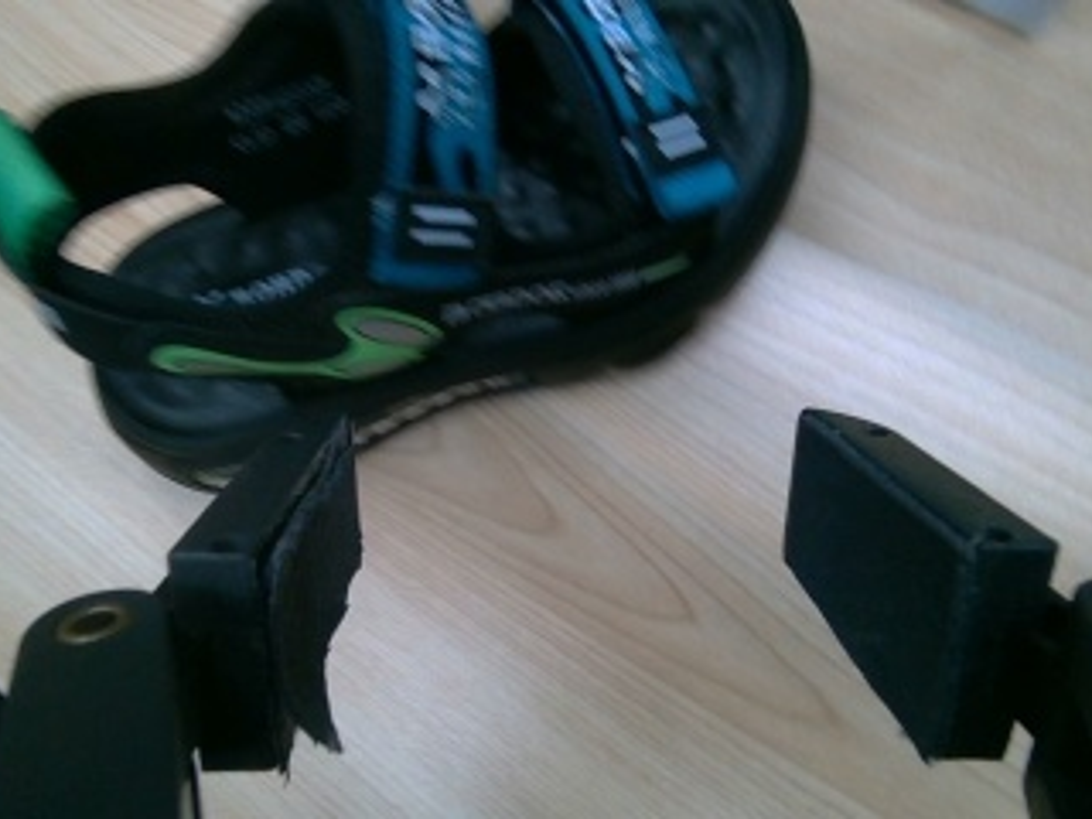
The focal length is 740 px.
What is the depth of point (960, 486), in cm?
7.6
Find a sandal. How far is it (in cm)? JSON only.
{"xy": [448, 250], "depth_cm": 12.8}
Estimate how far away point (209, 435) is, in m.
0.168
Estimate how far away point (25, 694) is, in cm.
5.6
